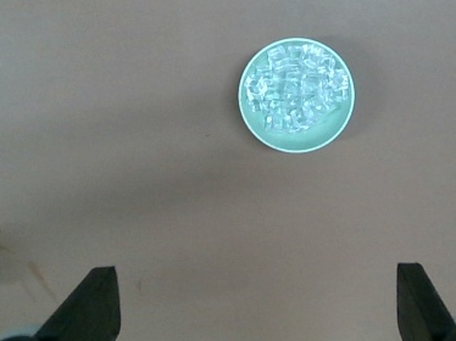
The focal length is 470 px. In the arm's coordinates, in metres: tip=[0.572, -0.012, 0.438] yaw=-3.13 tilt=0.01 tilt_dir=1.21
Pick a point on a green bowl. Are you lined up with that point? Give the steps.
Green bowl: at (320, 135)
Where the gripper would land: (278, 108)
Error right in the picture ≈ 0.049 m
Error up in the picture ≈ -0.033 m
Picture right, in the arm's axes = (cos(yaw), sin(yaw)) = (cos(-3.13), sin(-3.13)) = (-1.000, -0.012)
Picture up, in the arm's axes = (-sin(yaw), cos(yaw)) = (0.012, -1.000)
Move = error right × picture right + error up × picture up = 0.049 × (-1.000, -0.012) + (-0.033) × (0.012, -1.000) = (-0.049, 0.032) m
Target = tip + move = (0.572, -0.012) + (-0.049, 0.032) = (0.523, 0.020) m
Length of the move = √((-0.049)² + 0.032²) = 0.059 m
Lined up (within 0.02 m)? 0.059 ≥ 0.02, so no
